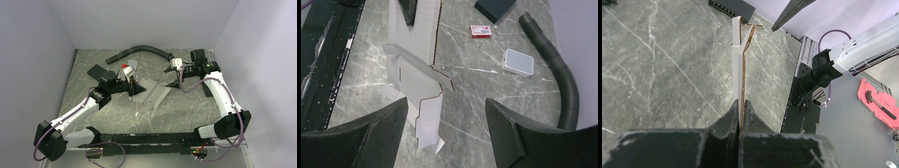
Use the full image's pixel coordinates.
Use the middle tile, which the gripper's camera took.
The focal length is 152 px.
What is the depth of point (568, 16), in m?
0.57
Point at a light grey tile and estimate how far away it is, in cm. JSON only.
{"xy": [518, 62], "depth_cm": 49.9}
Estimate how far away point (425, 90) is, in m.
0.22
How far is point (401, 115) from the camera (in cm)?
13.4
